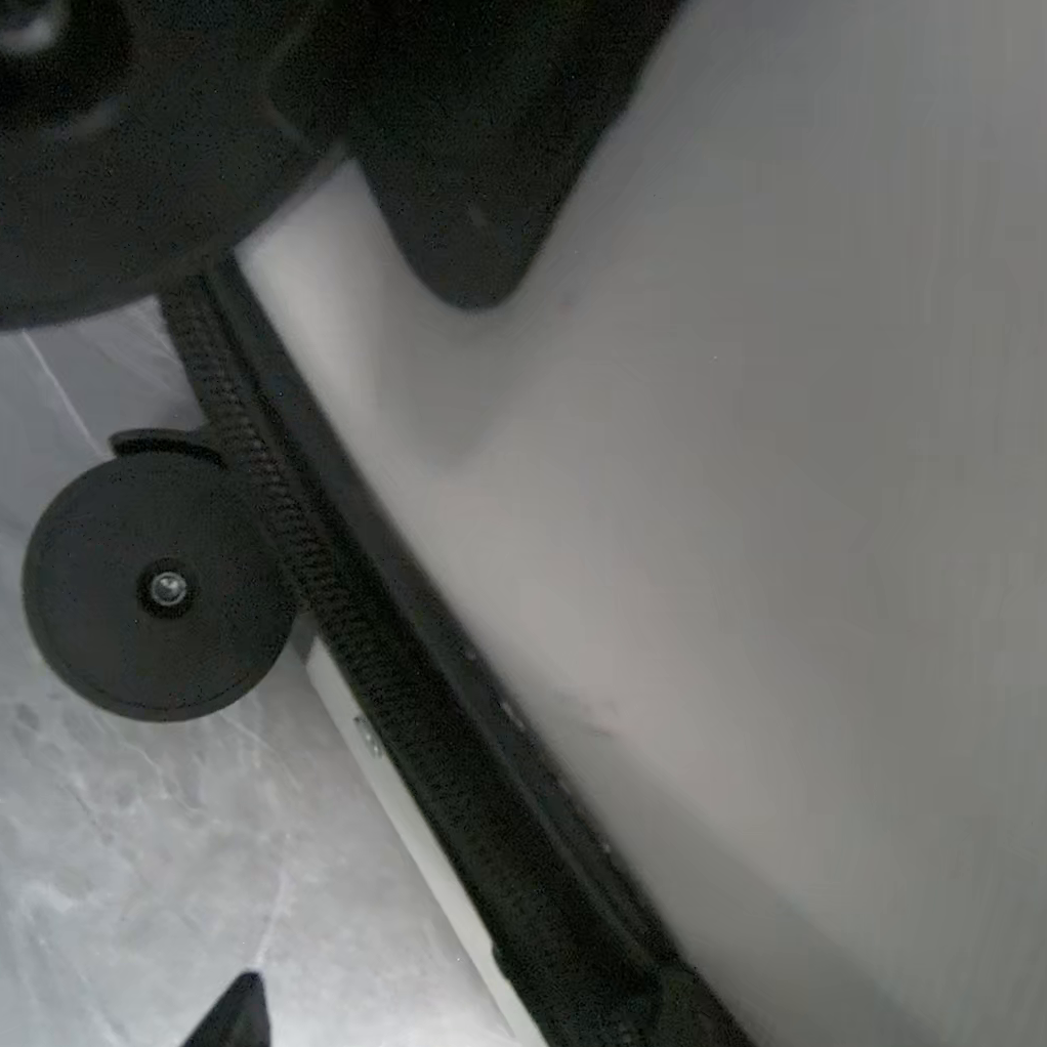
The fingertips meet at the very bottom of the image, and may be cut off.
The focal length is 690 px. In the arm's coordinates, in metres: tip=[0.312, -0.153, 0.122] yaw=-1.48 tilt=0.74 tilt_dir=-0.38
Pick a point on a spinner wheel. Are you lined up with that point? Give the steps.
Spinner wheel: at (157, 592)
Where the gripper would land if it went straight down: (326, 878)
Error right in the picture ≈ -0.047 m
Error up in the picture ≈ 0.069 m
Picture right, in the arm's axes = (cos(yaw), sin(yaw)) = (cos(-1.48), sin(-1.48)) = (0.091, -0.996)
Picture up, in the arm's axes = (-sin(yaw), cos(yaw)) = (0.996, 0.091)
Move = error right × picture right + error up × picture up = -0.047 × (0.091, -0.996) + 0.069 × (0.996, 0.091) = (0.064, 0.053) m
New position = tip + move = (0.312, -0.153) + (0.064, 0.053) = (0.376, -0.100) m
Length of the move = √(0.064² + 0.053²) = 0.083 m
Lined up (within 0.02 m)? 0.083 ≥ 0.02, so no
